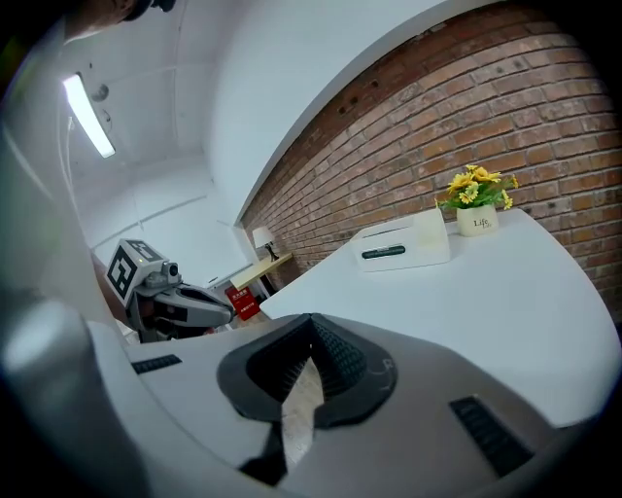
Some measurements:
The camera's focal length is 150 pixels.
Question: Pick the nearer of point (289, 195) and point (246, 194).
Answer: point (289, 195)

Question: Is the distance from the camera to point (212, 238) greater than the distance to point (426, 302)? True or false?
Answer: true

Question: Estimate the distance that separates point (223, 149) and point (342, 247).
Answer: ~180.7 centimeters

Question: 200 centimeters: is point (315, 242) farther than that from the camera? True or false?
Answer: false

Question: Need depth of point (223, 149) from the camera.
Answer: ~141.0 centimeters

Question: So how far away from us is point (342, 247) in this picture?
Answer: ~78.5 centimeters

